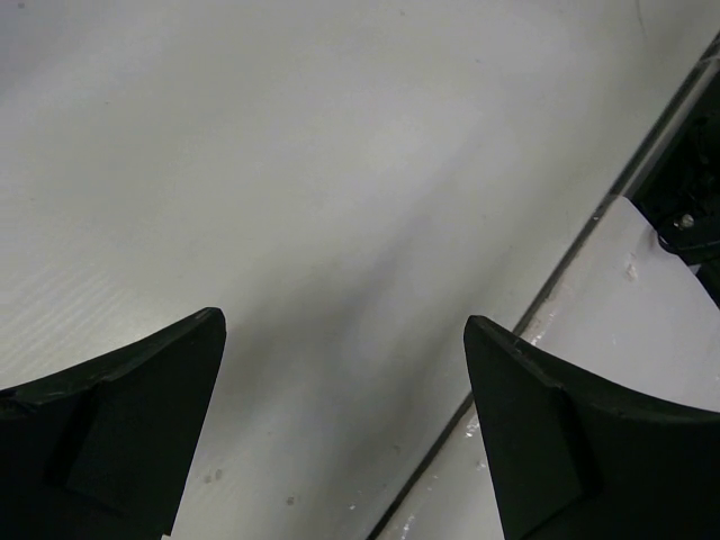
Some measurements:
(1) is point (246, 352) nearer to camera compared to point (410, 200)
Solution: yes
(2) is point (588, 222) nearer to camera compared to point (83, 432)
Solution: no
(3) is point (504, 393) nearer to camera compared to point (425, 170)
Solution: yes
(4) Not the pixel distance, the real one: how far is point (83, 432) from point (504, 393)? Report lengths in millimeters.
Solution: 89 mm
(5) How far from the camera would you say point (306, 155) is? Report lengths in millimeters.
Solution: 259 mm
